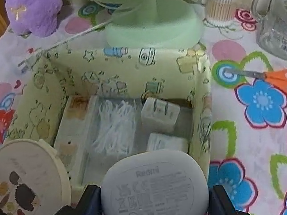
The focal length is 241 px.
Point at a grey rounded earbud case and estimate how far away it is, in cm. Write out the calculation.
Position in the image: (154, 194)
Endpoints: (103, 210), (206, 183)
Size in the image = sqrt((206 - 103)^2 + (210 - 183)^2) = 106 px
Real size ≈ 5.1 cm
Distance from the camera = focal length * real size / size in the image = 241 * 5.1 / 106 = 11.6 cm
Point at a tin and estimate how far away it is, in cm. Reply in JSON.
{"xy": [22, 178], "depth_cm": 13.8}
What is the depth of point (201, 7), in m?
0.424
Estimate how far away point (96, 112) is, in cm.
29.7
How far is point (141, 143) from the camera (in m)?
0.276
